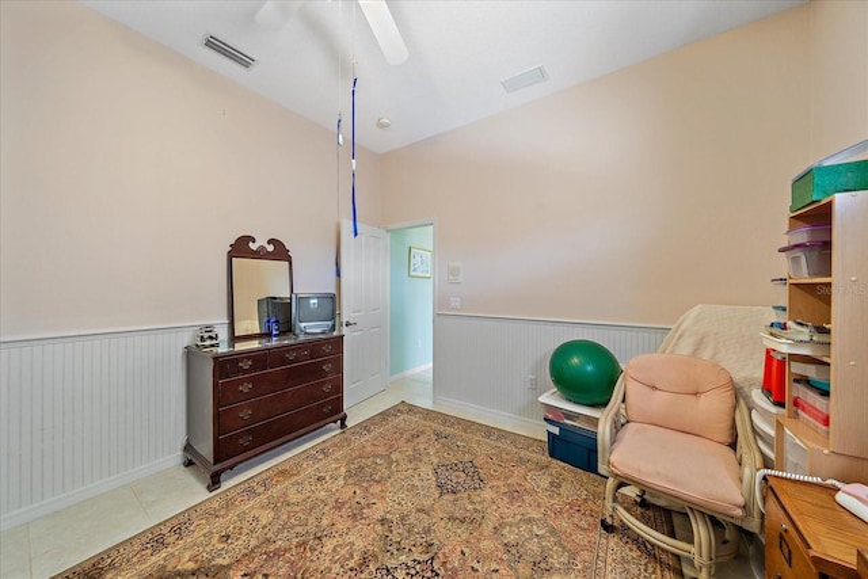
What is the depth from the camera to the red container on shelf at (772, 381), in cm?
137.3
